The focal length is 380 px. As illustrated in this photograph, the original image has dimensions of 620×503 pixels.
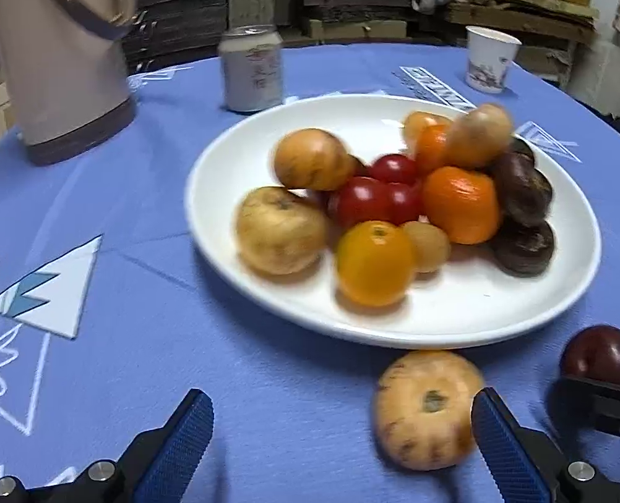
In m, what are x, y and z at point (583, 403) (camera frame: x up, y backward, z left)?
(-0.059, -0.115, -0.109)

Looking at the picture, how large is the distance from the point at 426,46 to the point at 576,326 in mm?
621

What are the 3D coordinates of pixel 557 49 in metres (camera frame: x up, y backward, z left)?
(0.912, -1.215, -1.023)

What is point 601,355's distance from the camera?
0.382 ft

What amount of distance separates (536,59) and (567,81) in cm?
33.1

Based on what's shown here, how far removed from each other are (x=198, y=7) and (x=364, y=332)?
1.369 m

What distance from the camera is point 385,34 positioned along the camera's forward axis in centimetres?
123.1

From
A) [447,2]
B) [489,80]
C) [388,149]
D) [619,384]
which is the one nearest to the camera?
[619,384]

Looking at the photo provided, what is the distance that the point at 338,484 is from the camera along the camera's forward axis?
0.127m

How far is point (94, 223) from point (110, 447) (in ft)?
0.594

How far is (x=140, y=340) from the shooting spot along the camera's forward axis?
0.182 m

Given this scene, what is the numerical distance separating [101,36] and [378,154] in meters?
0.322

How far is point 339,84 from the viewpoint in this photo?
0.444 meters

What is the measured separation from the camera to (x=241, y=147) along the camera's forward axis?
265mm

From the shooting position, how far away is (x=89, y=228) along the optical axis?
25.7 centimetres

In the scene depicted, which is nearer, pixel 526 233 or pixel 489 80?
pixel 526 233

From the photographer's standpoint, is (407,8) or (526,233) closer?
(526,233)

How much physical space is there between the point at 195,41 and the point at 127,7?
0.989m

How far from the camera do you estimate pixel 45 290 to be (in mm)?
213

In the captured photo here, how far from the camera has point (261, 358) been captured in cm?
17.2

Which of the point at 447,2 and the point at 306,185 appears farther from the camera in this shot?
the point at 447,2

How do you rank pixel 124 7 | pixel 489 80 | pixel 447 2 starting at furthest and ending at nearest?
1. pixel 447 2
2. pixel 489 80
3. pixel 124 7

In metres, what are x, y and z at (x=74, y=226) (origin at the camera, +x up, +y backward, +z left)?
(0.024, -0.262, 0.188)
